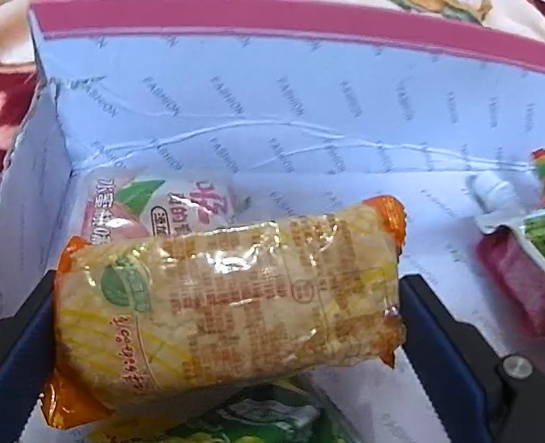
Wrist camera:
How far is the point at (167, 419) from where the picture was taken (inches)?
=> about 4.4 in
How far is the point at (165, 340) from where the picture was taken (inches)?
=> about 3.6 in
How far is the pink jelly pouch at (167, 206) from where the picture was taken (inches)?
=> about 5.6 in
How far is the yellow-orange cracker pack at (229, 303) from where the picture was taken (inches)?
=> about 3.8 in
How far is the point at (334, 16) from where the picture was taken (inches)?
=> about 5.5 in
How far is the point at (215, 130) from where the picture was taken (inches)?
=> about 7.1 in
